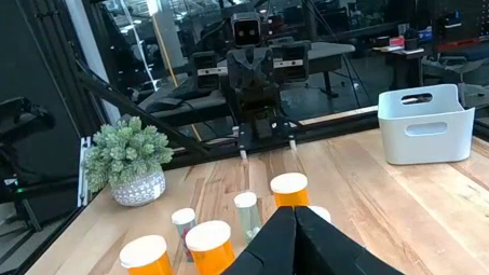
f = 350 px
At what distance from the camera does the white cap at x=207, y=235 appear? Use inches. 13.9 in
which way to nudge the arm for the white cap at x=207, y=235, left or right left
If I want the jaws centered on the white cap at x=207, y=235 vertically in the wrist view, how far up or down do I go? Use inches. down: 5.5 in
